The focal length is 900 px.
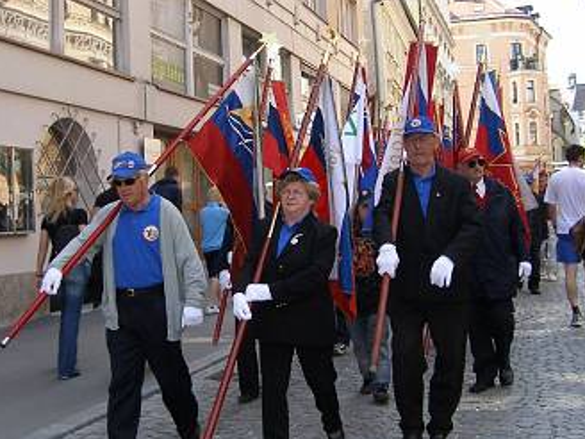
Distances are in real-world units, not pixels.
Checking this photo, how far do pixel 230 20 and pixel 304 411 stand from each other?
44.4ft

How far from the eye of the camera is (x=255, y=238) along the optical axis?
549 centimetres

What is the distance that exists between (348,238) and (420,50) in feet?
5.49

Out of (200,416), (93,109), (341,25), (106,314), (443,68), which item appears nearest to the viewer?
(106,314)

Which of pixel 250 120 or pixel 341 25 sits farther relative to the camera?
pixel 341 25

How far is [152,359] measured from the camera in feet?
17.0

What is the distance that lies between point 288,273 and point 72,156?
835 cm

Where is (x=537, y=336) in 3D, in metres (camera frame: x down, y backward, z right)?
(1.23, -9.70, 2.57)

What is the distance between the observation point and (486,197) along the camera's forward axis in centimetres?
768

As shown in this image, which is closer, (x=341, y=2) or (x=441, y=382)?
(x=441, y=382)

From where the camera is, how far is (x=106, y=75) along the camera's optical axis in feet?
43.9

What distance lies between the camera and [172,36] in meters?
16.3

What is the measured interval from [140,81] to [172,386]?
982 centimetres

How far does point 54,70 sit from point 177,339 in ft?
25.5

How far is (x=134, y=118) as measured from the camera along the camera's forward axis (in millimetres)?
14185

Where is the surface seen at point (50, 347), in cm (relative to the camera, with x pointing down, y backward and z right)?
(135, -950, -256)

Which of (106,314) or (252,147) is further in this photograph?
(252,147)

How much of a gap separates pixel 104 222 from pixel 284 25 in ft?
57.7

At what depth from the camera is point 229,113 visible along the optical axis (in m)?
7.18

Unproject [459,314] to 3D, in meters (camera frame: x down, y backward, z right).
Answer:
(0.55, -5.26, 0.95)

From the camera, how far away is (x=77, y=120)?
1251 cm

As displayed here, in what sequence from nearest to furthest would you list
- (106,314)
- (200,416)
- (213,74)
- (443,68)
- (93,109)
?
(106,314)
(200,416)
(93,109)
(213,74)
(443,68)

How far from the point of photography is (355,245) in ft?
23.5
